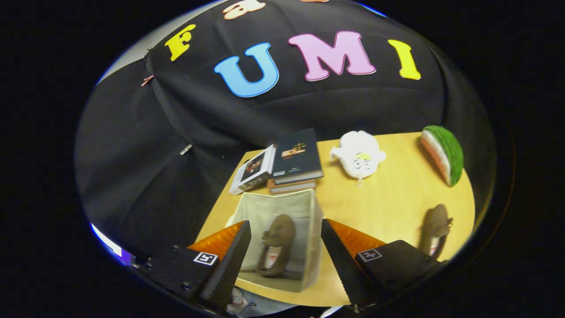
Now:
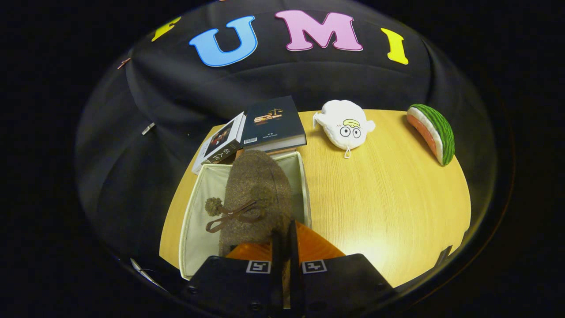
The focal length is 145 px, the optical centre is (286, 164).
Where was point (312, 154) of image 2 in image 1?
[330, 182]
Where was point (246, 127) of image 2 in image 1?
[275, 161]
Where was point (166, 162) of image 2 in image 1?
[202, 180]
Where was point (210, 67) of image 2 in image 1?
[239, 97]
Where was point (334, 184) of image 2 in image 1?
[345, 209]
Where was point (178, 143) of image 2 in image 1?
[214, 164]
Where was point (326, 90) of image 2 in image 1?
[346, 116]
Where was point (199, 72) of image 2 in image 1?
[229, 101]
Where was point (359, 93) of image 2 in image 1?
[376, 116]
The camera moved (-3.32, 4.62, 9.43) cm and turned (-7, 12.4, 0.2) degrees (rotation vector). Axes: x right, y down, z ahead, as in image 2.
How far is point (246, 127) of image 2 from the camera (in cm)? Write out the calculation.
In image 1: (275, 161)
Lens distortion: too large to triangulate
Depth by eye ~ 41.6 cm
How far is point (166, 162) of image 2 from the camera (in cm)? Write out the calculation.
In image 1: (202, 180)
Lens distortion: too large to triangulate
Depth by eye ~ 74.5 cm
